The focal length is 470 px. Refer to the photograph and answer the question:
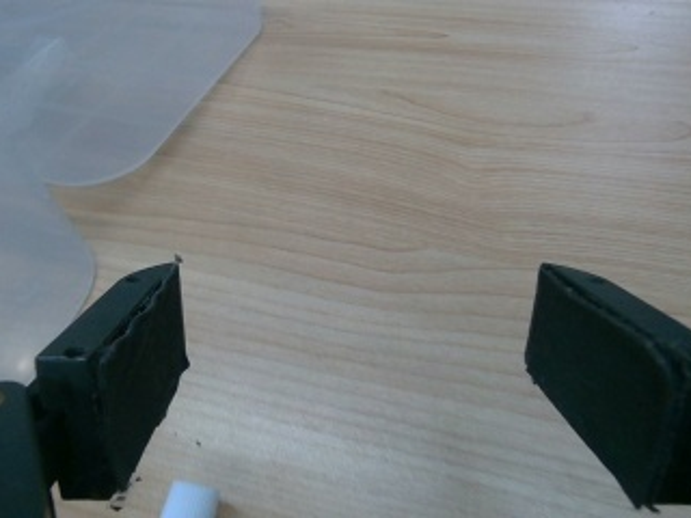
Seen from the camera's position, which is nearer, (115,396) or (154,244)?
(115,396)

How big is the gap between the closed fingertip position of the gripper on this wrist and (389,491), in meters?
0.065

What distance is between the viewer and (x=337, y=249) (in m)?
0.186

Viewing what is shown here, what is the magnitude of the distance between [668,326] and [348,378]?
100 mm

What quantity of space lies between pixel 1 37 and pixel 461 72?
29.6cm

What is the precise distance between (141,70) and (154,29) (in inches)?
1.79

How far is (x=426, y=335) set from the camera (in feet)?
0.537

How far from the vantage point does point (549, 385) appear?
0.092m

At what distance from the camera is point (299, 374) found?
0.513 ft

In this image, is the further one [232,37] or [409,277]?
[232,37]

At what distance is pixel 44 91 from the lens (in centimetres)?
25.5

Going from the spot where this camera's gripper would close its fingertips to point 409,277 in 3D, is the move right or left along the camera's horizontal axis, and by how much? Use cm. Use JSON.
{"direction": "right", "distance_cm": 2.2}

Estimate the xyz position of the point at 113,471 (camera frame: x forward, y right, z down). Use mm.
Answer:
(64, -33, 30)

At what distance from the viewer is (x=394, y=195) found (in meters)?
0.202

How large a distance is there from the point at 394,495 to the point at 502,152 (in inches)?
5.93

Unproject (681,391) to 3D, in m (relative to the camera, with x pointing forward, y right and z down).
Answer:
(0.065, 0.044, 0.018)

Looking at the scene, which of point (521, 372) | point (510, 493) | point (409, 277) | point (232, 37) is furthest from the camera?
point (232, 37)

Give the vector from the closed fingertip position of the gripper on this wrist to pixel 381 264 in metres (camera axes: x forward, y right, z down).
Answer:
(0.069, 0.012, -0.004)

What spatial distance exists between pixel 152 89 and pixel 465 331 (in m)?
0.209

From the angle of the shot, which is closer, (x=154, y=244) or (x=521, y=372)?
(x=521, y=372)

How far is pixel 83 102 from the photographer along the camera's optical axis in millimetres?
248

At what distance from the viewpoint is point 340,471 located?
0.138 metres

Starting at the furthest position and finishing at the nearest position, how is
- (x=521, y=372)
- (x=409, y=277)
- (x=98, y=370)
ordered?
(x=409, y=277), (x=521, y=372), (x=98, y=370)

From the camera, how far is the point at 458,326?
16.5 centimetres

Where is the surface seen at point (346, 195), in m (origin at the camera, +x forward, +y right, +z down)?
(0.203, 0.000, -0.027)

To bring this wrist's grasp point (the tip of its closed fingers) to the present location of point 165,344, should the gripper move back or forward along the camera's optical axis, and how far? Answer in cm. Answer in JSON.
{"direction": "back", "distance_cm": 3.0}

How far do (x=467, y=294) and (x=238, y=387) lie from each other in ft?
0.284
